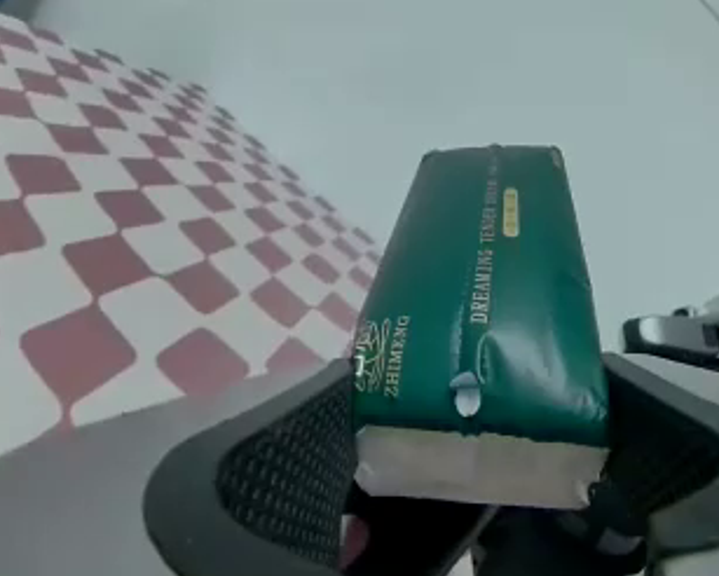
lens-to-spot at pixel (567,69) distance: 74.4 cm
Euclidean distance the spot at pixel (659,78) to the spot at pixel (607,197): 43.7 cm
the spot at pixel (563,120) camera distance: 79.9 cm
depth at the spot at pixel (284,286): 54.9 cm
